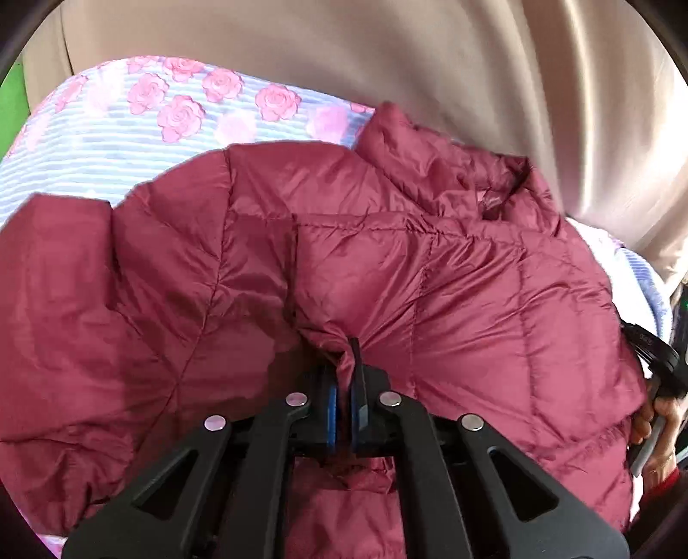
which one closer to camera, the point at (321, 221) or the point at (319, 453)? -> the point at (319, 453)
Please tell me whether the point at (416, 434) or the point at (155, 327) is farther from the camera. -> the point at (155, 327)
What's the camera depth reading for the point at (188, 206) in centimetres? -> 11.5 centimetres
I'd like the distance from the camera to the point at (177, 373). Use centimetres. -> 9.0 centimetres
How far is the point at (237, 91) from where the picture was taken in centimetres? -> 14.4 centimetres
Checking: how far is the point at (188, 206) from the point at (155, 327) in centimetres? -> 6.3 centimetres
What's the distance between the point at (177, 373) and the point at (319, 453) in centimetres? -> 6.9 centimetres
